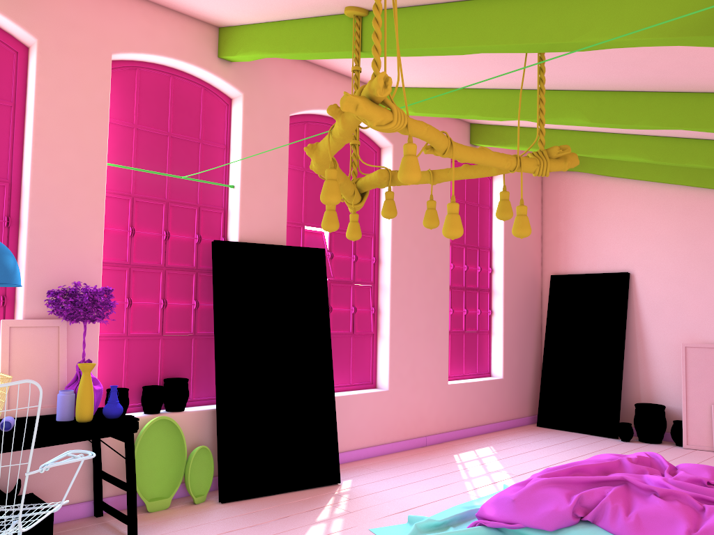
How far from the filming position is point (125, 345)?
512 cm

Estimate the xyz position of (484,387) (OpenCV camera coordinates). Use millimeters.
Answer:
(1716, 1517, 8292)

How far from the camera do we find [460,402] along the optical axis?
7913 mm

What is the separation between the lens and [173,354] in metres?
5.43

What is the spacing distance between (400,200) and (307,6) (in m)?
3.16

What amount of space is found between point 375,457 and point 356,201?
3651 mm

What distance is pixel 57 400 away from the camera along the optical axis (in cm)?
415

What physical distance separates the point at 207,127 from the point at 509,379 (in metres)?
5.42

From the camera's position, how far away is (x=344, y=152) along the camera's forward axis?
22.7ft

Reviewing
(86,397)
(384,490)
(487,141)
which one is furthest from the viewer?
(487,141)

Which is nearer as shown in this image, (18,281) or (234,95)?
(18,281)

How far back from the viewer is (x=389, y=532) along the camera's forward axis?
4.44 m

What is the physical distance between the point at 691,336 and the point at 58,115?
7499 millimetres

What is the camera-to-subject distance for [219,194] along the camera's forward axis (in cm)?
580

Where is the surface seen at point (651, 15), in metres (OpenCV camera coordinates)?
(1.34, -1.18, 2.81)

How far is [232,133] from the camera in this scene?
5852mm

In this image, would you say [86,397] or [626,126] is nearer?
[86,397]

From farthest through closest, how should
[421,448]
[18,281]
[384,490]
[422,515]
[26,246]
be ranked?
[421,448] → [384,490] → [422,515] → [26,246] → [18,281]

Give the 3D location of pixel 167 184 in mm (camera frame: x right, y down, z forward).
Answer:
(-1662, -794, 5430)

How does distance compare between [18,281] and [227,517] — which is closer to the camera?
[18,281]

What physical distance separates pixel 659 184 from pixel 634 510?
18.2ft

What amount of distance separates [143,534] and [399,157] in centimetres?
476

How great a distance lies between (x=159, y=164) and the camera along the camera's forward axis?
539 centimetres
